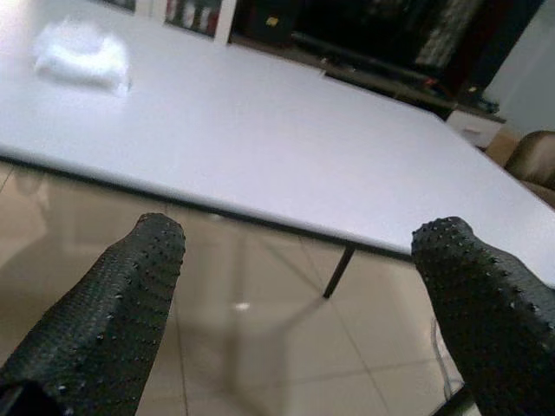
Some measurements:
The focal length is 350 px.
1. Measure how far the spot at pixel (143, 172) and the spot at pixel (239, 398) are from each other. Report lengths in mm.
715 millimeters
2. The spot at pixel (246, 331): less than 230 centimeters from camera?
yes
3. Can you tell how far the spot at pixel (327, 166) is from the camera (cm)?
43.1 centimeters
